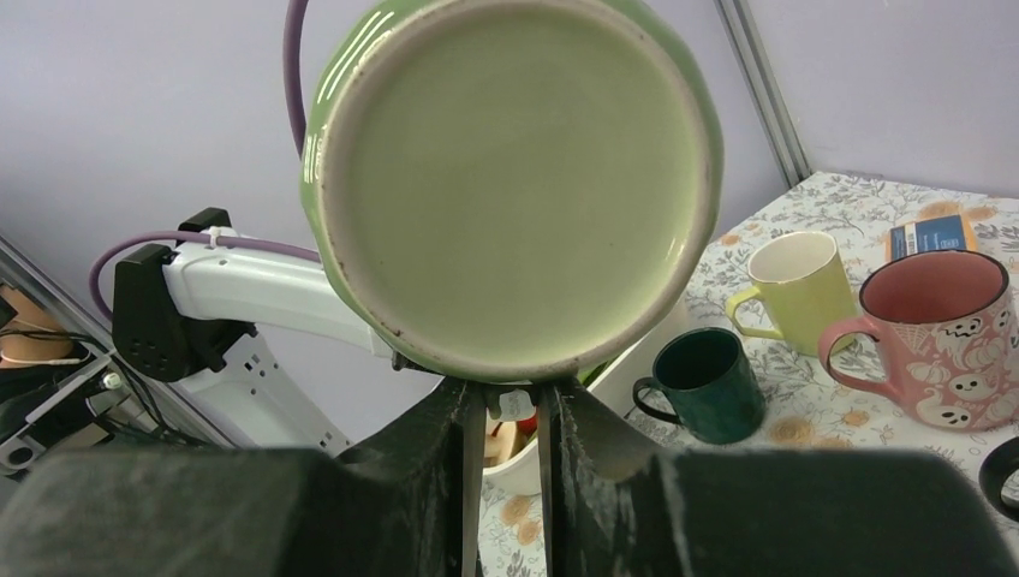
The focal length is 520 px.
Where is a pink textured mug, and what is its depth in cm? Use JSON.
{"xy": [939, 323], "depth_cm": 34.9}
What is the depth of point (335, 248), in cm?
9.9
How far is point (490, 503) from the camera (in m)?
0.626
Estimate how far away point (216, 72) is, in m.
0.664
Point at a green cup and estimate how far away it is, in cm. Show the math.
Position in the image: (716, 420)
Edge pixels: (656, 357), (764, 409)
Apparent size = sqrt((764 - 656)^2 + (409 - 357)^2) = 120 px
Actual size: about 11.3 cm
Distance = focal length * actual size / apparent size = 520 * 11.3 / 120 = 49.0 cm
